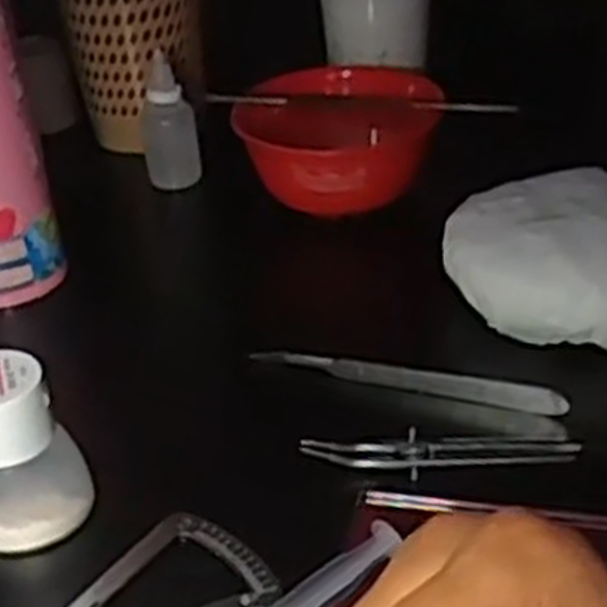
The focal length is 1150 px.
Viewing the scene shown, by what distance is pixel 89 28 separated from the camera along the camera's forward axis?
66.6 centimetres

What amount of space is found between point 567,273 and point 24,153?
0.832 ft

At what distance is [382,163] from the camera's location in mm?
567

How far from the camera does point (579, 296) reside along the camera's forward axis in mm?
473

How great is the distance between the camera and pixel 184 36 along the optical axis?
26.83 inches

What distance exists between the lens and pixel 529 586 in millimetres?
193

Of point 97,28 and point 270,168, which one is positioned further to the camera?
point 97,28

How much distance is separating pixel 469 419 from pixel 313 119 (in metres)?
0.20

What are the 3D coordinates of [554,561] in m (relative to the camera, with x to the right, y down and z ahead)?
(0.044, 0.045, 0.197)

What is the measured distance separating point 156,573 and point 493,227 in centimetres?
22.0

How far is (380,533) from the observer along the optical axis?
37.1cm

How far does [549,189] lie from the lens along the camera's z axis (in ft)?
1.74

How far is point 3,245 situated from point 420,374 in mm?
213

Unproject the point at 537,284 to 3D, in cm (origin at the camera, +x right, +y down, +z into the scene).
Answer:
(9.8, -0.8, 48.3)

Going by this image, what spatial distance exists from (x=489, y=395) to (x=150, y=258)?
25.5 cm

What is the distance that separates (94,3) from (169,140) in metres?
0.09

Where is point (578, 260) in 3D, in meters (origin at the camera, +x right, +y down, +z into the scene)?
(0.115, -0.018, 0.482)

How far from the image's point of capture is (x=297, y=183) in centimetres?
58.7

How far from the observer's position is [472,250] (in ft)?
1.66
